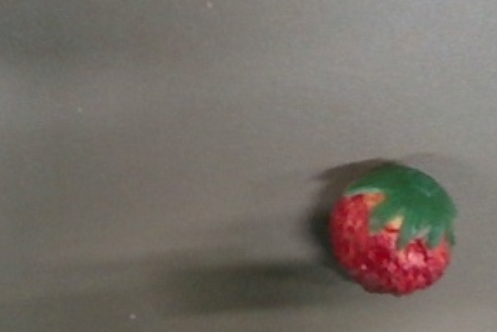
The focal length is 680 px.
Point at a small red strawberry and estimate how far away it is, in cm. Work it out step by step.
Location: (395, 214)
Edge pixels: (388, 292), (396, 164)
Apparent size = √((396 - 388)² + (292 - 164)²) = 128 px
Actual size ≈ 3.2 cm
Depth = focal length × actual size / apparent size = 680 × 3.2 / 128 = 17.0 cm
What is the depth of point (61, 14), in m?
0.17
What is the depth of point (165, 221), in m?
0.18
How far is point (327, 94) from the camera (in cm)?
17.4
